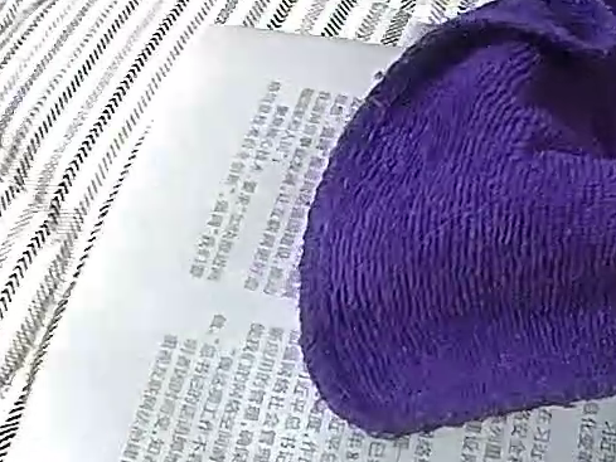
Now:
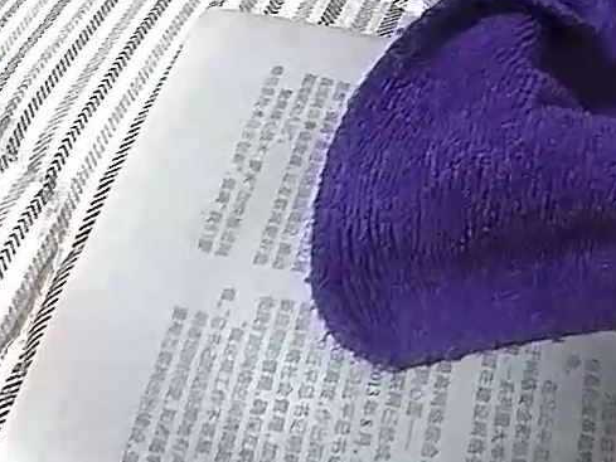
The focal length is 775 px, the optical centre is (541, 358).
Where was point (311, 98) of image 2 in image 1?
[308, 114]
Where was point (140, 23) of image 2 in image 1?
[145, 44]
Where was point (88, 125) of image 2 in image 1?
[92, 152]
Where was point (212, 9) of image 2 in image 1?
[214, 26]
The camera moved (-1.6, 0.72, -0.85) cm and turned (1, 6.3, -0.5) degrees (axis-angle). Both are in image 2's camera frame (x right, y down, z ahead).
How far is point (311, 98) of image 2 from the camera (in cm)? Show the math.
Match in image 1: (308, 114)
Lens distortion: too large to triangulate
Depth ≈ 16.2 cm
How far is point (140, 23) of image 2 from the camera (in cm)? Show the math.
Match in image 1: (145, 44)
Lens distortion: too large to triangulate
Depth ≈ 17.0 cm
